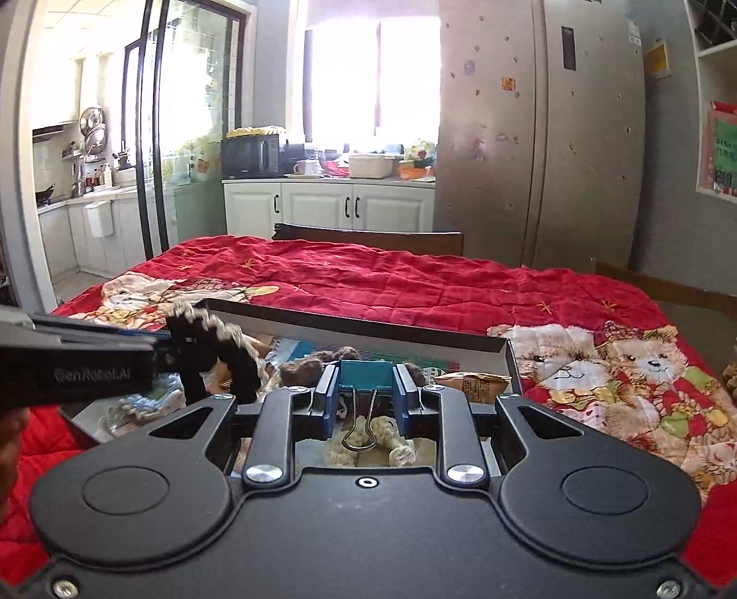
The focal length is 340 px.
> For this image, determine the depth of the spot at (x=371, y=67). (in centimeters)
About 194.4 cm.
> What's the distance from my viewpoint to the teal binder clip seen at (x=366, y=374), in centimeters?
About 13.4 cm.
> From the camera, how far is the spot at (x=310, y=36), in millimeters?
About 1958 mm.
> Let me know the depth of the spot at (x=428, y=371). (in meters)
About 0.295 m.
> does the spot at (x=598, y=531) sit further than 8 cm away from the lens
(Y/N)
N.
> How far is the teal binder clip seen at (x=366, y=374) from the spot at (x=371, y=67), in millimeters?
About 2367 mm.
